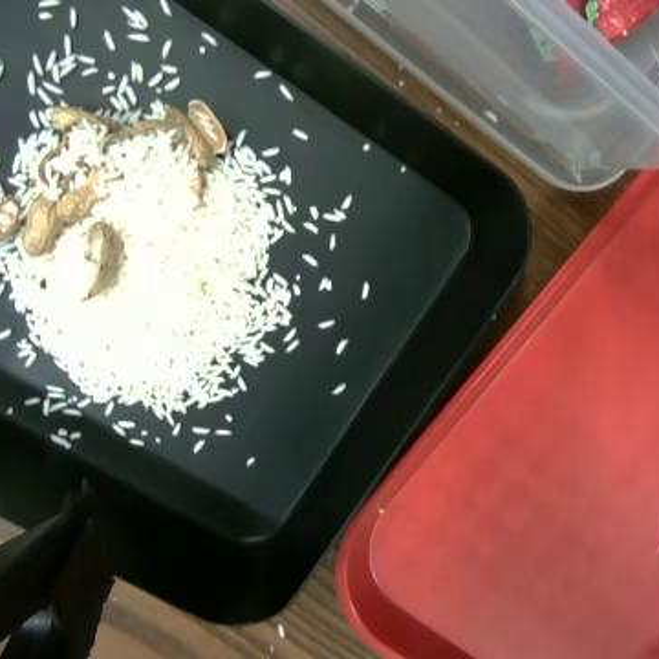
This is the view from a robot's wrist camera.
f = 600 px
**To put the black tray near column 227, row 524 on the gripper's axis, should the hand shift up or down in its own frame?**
down

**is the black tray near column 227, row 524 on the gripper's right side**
no

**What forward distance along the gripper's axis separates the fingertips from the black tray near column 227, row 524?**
about 114 millimeters

